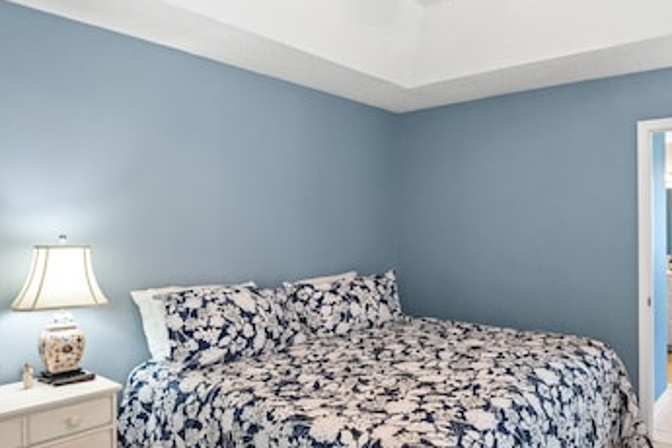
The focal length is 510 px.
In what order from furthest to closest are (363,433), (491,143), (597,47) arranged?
(491,143) → (597,47) → (363,433)

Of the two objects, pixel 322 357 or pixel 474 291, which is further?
pixel 474 291

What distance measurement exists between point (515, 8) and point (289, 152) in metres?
1.76

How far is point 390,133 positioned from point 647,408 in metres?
2.89

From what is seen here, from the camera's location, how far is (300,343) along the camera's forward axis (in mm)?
3078

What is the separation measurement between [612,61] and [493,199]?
1.30 m

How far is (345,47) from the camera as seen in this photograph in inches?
127

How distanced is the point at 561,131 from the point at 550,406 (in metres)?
2.07

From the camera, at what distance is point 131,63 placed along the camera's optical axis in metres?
3.06

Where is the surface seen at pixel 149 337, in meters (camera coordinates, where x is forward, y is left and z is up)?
(2.90, 0.92, -0.59)

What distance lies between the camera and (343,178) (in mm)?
4081

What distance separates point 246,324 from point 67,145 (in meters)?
1.23

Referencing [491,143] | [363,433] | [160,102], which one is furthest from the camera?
[491,143]

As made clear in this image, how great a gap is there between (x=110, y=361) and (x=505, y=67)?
2.77m

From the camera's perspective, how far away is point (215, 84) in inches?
133

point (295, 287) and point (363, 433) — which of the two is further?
point (295, 287)

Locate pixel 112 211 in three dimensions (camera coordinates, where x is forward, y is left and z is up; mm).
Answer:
(2970, 1109, 60)

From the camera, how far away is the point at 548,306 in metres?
3.43

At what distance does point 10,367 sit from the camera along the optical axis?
104 inches

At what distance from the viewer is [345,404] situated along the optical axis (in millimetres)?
2014

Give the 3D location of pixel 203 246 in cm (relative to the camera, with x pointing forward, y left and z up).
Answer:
(329, 74, -14)

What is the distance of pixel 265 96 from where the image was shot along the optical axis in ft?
11.8

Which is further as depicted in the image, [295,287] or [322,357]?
[295,287]
